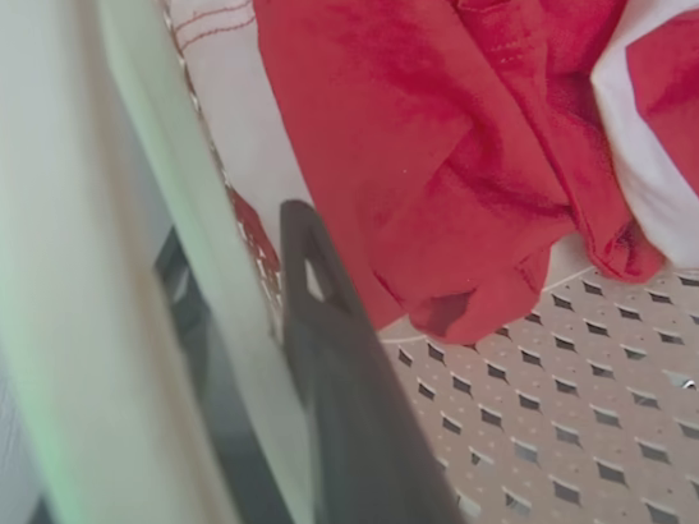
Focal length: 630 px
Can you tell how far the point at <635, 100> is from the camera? 216mm
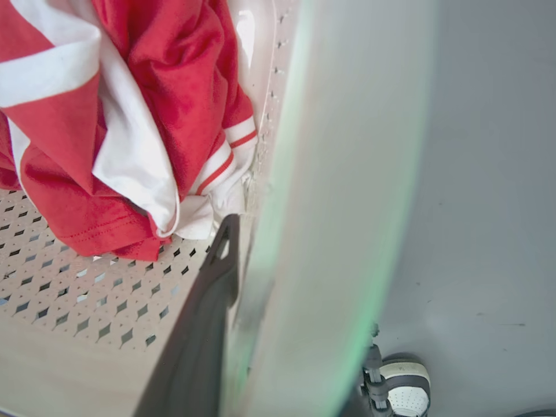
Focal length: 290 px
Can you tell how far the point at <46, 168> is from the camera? 140mm
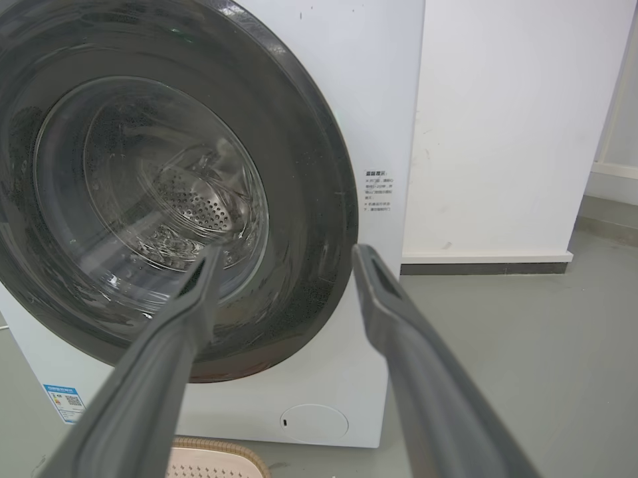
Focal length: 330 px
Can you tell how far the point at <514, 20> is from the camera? 759mm
